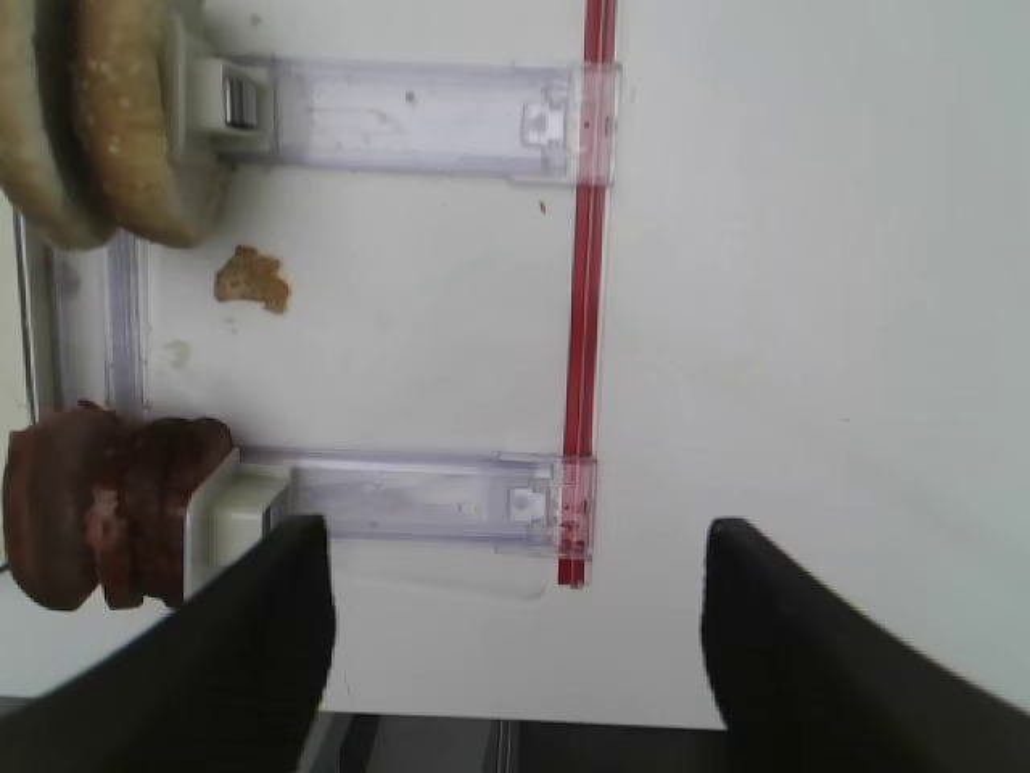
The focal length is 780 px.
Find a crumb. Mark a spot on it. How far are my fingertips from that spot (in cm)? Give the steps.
Where the fingertips would meet: at (518, 579), depth ≈ 11.9 cm
Crumb: at (248, 277), depth ≈ 27.9 cm
Forward = object depth - fingertip depth = 27.9 - 11.9 = 16.0 cm
Right of the fingertips ≈ -9.6 cm
Down from the fingertips ≈ -6.3 cm
Straight-line distance = sqrt(forward^2 + right^2 + down^2) = sqrt(16.0^2 + (-9.6)^2 + (-6.3)^2) = 19.7 cm
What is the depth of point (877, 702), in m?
0.07
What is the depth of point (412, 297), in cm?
28.1
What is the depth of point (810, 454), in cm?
29.0
